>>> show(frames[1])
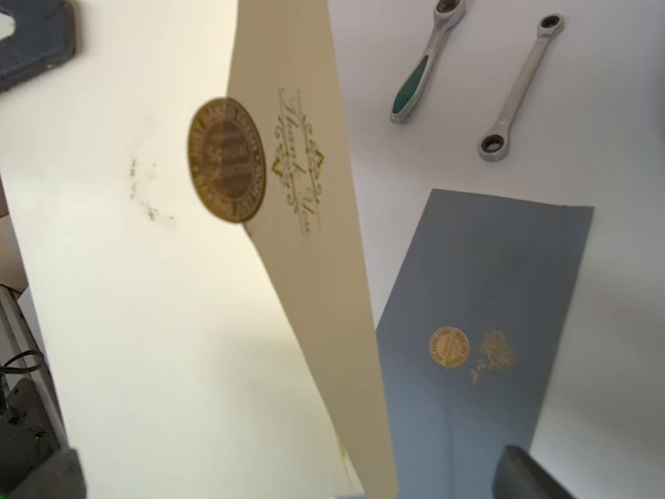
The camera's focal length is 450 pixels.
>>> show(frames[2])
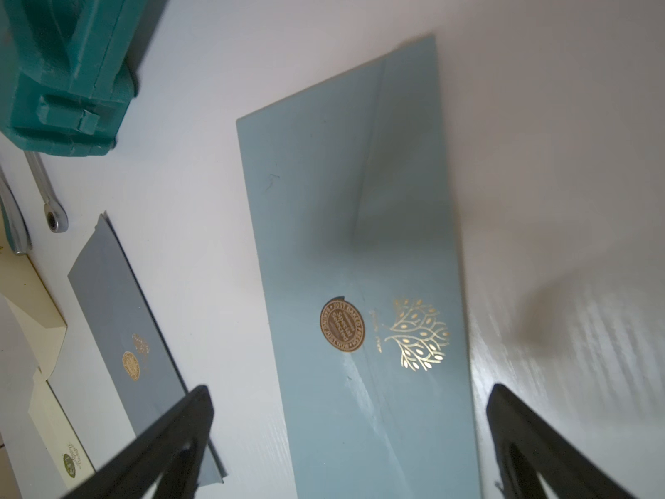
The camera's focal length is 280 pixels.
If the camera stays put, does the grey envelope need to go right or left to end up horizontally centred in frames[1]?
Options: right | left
left
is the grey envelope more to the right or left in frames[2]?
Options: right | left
left
